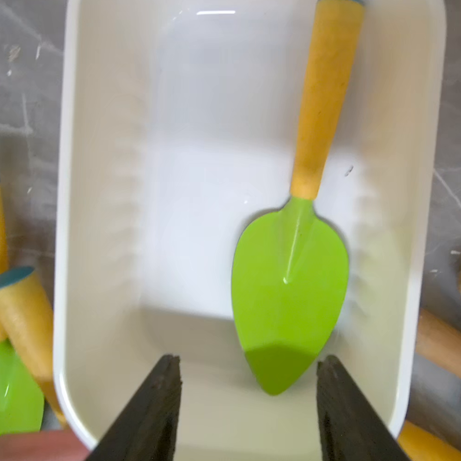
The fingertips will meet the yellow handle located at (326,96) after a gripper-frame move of 0.045 metres to the right, 0.057 metres up and 0.107 metres forward.
